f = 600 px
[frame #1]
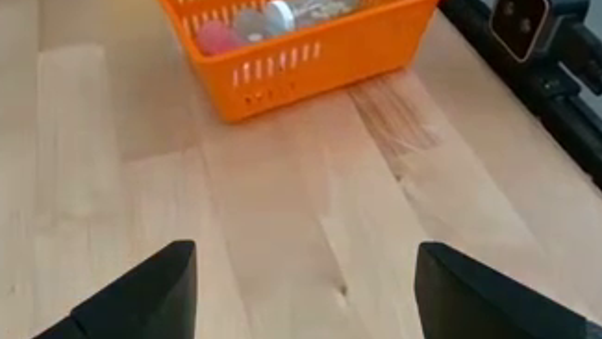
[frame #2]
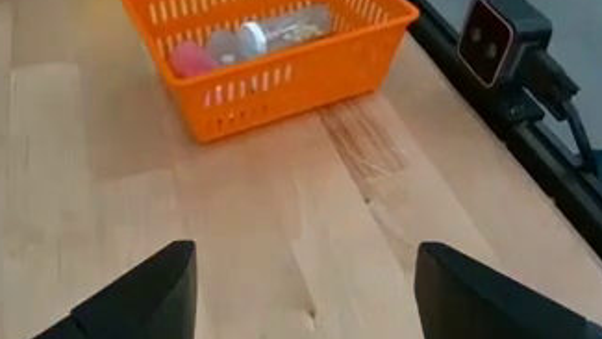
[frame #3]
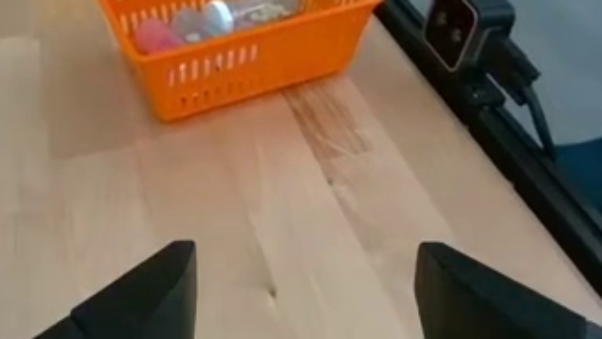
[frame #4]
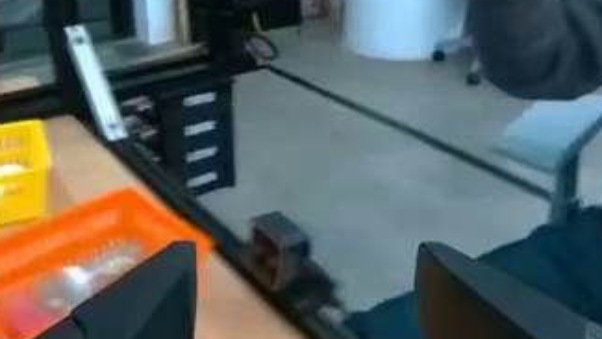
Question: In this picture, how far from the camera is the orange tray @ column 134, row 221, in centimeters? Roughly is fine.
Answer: 49 cm

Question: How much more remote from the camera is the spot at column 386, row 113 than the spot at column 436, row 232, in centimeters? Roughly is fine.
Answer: 78 cm

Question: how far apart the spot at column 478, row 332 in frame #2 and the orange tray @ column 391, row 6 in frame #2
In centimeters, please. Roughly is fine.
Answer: 32 cm

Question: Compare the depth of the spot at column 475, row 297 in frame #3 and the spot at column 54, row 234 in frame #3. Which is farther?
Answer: the spot at column 54, row 234 in frame #3

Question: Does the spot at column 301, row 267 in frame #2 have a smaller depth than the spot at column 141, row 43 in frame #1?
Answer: yes

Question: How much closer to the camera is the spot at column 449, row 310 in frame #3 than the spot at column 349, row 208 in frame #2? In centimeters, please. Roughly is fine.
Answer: 26 cm

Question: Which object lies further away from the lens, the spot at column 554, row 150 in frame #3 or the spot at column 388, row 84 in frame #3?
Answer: the spot at column 388, row 84 in frame #3

